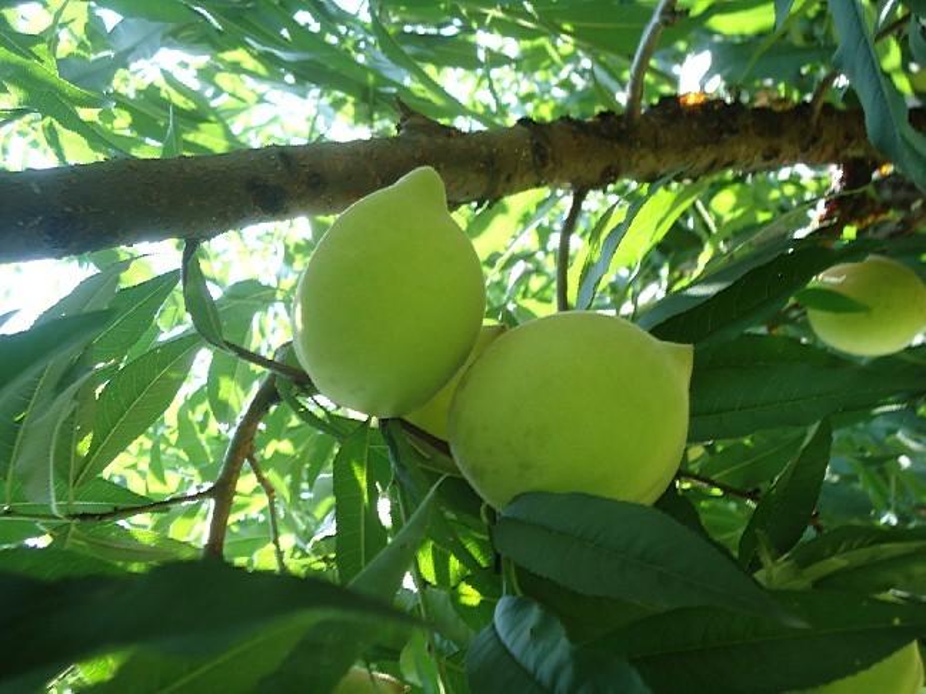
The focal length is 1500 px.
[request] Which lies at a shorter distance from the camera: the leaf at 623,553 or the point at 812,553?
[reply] the leaf at 623,553
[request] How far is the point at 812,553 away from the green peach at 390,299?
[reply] 13 cm
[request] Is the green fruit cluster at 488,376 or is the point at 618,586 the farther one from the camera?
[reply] the green fruit cluster at 488,376
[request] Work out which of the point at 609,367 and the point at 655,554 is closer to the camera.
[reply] the point at 655,554
